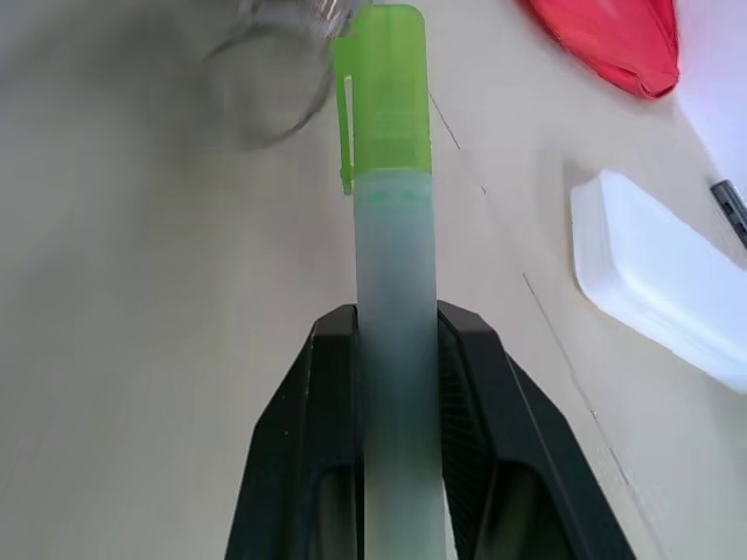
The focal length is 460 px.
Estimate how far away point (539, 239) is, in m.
0.257
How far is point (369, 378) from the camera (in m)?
0.082
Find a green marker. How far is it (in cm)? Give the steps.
Position in the image: (382, 75)
Opposite edges: (357, 285), (434, 281)
Size in the image = sqrt((434 - 357)^2 + (285 - 281)^2) = 77 px
Actual size ≈ 1.5 cm
Distance from the camera = focal length * actual size / size in the image = 460 * 1.5 / 77 = 9.0 cm
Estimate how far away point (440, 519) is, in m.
0.080
